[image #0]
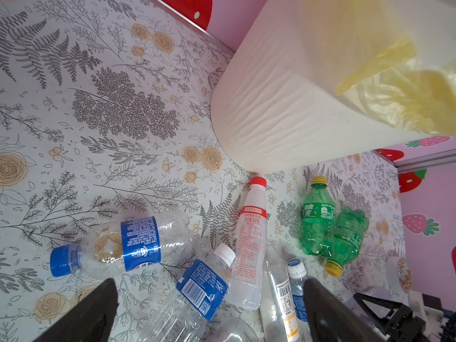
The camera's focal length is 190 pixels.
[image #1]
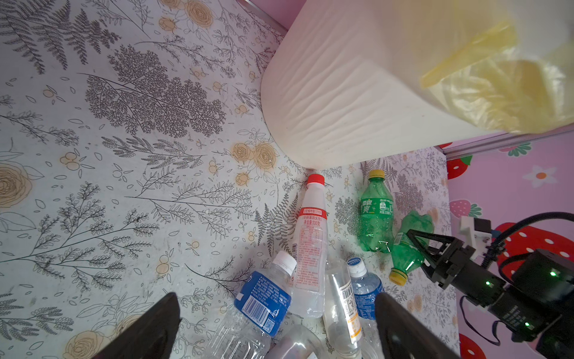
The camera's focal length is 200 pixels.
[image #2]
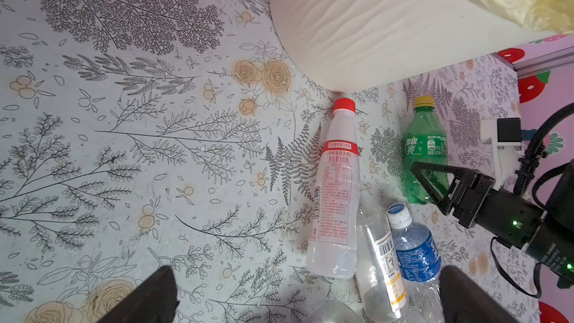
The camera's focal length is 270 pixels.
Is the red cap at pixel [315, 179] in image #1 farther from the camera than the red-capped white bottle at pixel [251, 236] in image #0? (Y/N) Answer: Y
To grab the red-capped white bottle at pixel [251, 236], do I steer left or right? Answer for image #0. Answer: right
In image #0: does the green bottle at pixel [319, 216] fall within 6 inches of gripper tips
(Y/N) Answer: N
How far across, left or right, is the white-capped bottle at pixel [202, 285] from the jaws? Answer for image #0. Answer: left: 0.4 inches
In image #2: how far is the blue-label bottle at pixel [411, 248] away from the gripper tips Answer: around 12.6 inches
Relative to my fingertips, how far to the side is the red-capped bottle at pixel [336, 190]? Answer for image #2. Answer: right: 1.3 inches
